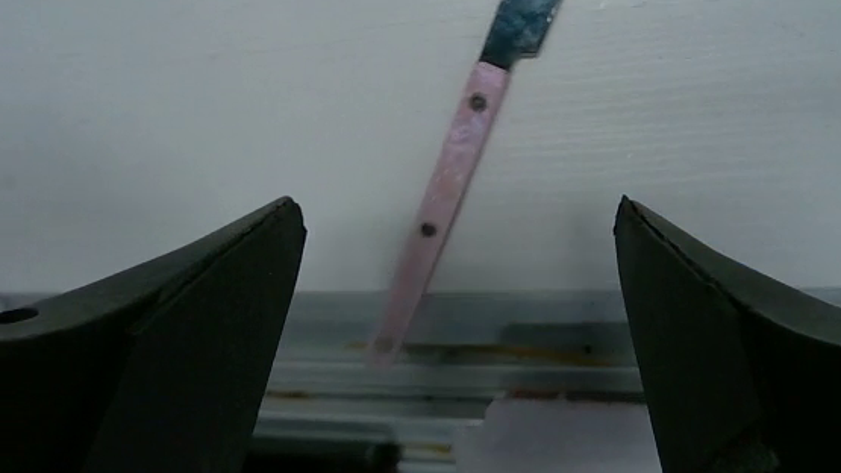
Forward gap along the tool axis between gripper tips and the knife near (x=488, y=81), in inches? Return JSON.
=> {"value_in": 2.3}
